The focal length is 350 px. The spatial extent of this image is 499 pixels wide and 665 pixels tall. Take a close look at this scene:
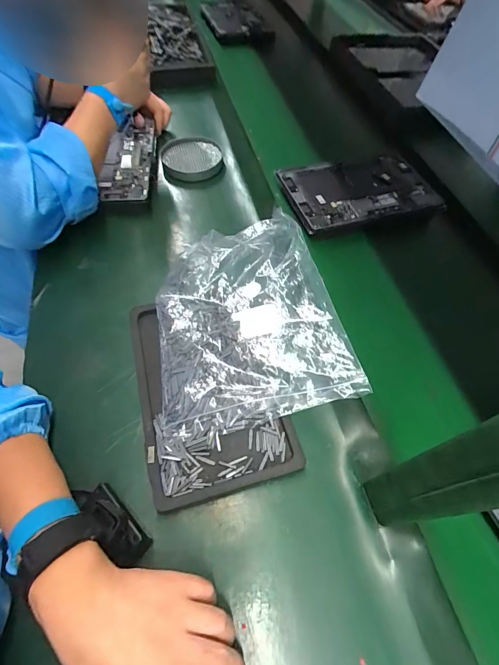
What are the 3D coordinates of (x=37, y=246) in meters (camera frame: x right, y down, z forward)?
(-0.296, -0.121, 0.485)

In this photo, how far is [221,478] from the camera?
1.156ft

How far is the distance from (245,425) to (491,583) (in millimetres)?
266

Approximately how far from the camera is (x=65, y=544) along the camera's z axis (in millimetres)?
263

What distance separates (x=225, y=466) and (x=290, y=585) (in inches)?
4.77

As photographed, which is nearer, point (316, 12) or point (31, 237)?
point (31, 237)

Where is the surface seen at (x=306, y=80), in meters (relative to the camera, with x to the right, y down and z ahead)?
(0.184, -0.812, 1.117)

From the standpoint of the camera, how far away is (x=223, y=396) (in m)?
0.38

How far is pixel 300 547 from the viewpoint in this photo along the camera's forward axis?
33.7cm

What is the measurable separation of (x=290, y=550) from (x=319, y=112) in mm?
1293

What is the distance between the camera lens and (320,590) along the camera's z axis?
319mm

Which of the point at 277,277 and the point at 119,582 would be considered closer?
the point at 119,582

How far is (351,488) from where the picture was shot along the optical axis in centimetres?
36.2

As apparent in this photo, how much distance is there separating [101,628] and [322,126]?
1385 millimetres

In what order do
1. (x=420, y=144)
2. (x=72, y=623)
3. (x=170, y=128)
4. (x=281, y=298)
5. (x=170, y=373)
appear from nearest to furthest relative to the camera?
1. (x=72, y=623)
2. (x=170, y=373)
3. (x=281, y=298)
4. (x=170, y=128)
5. (x=420, y=144)

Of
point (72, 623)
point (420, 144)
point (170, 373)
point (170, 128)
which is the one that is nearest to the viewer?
point (72, 623)

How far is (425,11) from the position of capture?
123.9 cm

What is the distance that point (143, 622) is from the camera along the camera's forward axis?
25.1 cm

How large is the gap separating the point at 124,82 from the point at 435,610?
0.75 meters

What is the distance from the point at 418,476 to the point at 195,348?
25.7cm

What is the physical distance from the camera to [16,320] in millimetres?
798

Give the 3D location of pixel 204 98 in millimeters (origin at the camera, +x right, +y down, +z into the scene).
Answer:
(-105, -540, 801)

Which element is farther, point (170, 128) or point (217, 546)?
point (170, 128)
